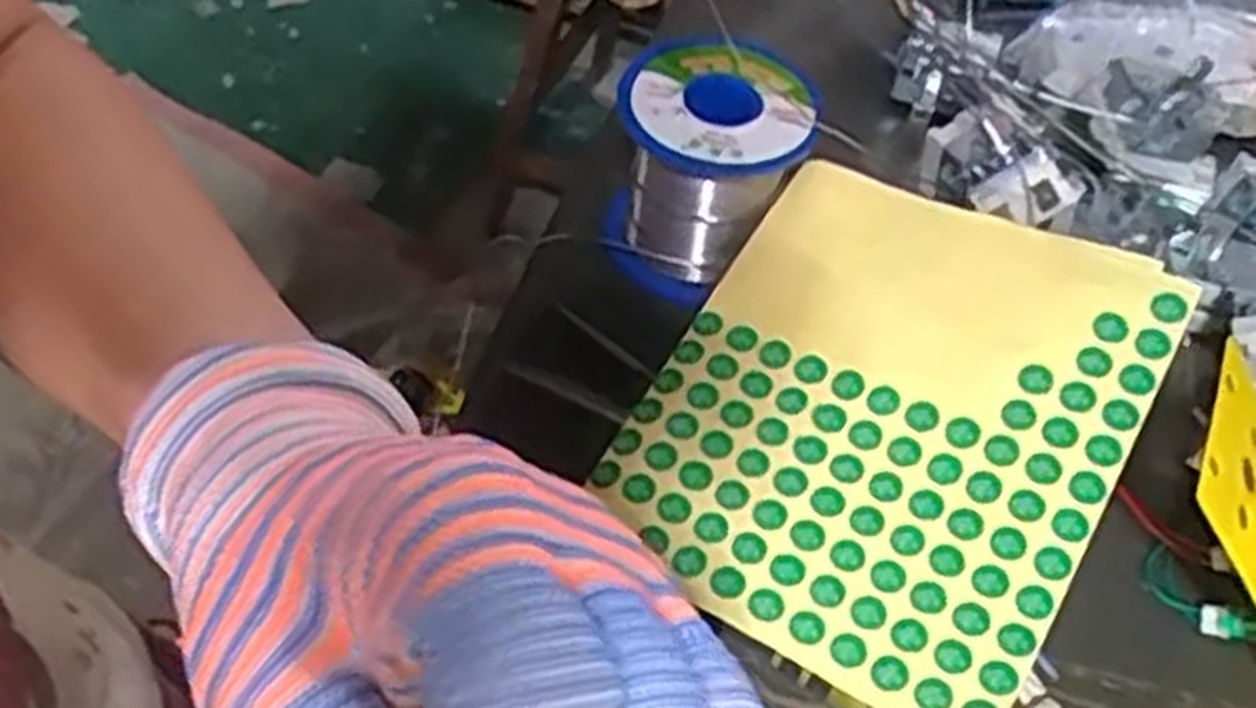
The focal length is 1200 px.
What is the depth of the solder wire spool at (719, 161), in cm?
41.0
